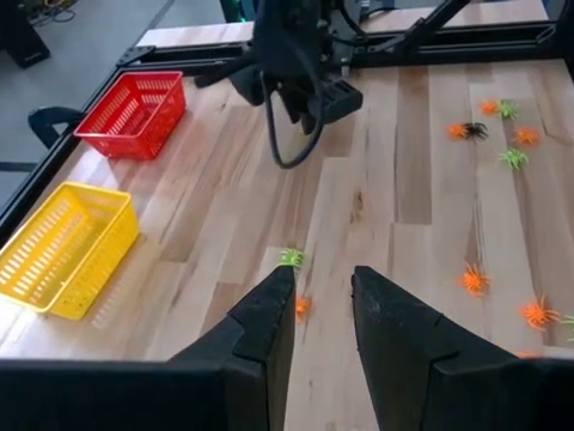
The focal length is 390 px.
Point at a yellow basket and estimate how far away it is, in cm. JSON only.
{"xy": [52, 268], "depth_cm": 46.6}
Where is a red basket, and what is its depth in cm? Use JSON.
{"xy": [123, 114], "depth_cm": 62.4}
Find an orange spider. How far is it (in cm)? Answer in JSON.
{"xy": [535, 313], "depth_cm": 34.2}
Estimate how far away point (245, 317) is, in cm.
7.3
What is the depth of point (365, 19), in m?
0.707
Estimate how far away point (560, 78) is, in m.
0.527
